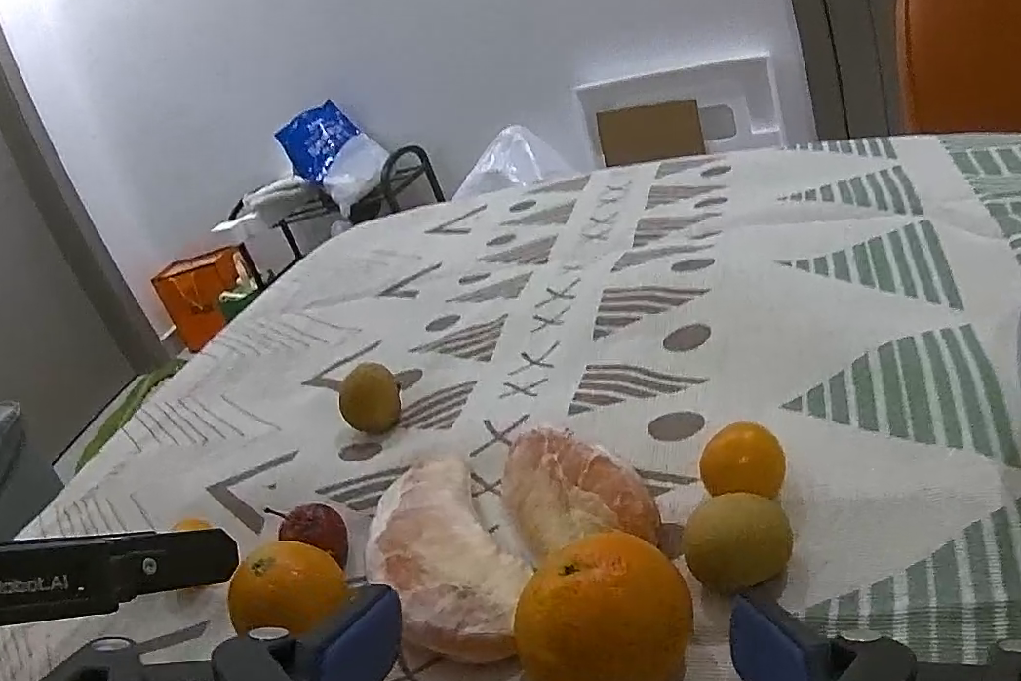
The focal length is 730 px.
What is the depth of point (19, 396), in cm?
205.3
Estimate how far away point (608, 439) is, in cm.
24.3
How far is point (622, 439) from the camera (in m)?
0.241
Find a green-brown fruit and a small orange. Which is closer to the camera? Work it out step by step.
Green-brown fruit: pixel (372, 394), depth ≈ 28.4 cm
Small orange: pixel (604, 619), depth ≈ 15.4 cm
Comparison: 15.4 < 28.4
Closer to the camera: small orange
